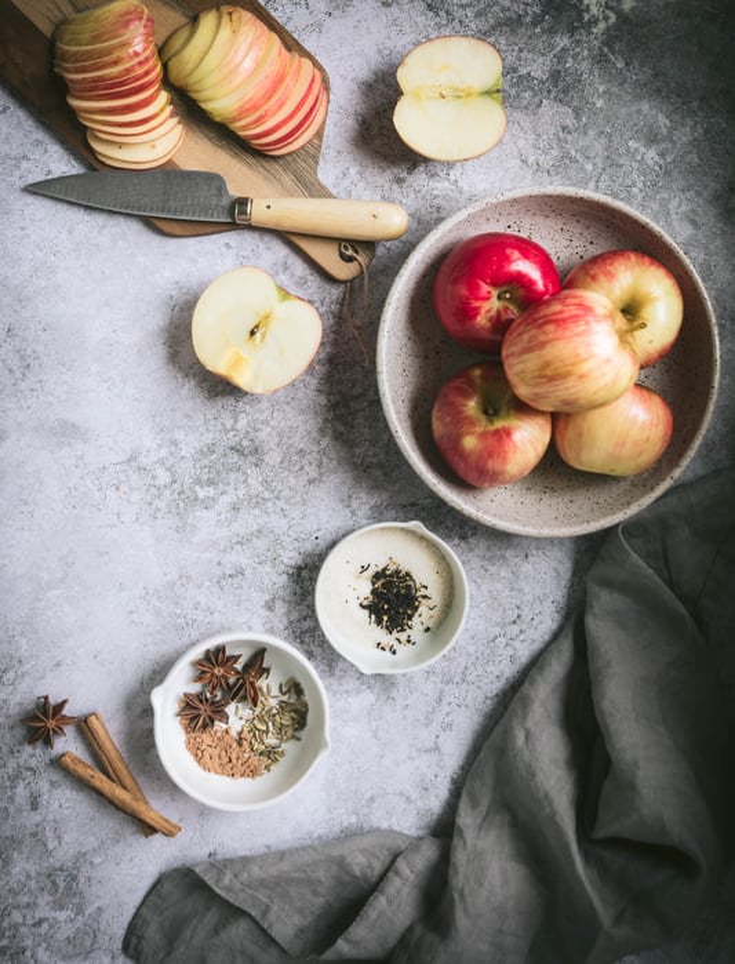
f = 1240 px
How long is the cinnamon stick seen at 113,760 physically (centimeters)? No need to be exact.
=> around 8 centimeters
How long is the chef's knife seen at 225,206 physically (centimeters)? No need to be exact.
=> around 22 centimeters
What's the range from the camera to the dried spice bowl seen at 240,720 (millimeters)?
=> around 745 millimeters
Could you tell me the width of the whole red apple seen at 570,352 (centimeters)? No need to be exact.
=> around 7 centimeters
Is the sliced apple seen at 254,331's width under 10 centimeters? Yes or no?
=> yes
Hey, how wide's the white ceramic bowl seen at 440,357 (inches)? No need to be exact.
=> around 8 inches
